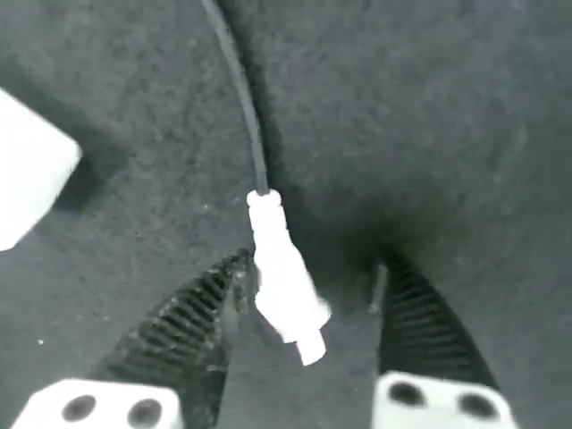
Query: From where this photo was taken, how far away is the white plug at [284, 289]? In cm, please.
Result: 11.8 cm
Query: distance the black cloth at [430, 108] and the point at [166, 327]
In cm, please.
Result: 8.0 cm
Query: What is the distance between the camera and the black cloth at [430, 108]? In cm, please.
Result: 9.6 cm
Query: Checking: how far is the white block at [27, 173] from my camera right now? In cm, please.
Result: 9.9 cm
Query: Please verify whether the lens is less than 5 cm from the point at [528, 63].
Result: Nope
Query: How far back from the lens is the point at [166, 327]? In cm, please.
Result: 9.5 cm
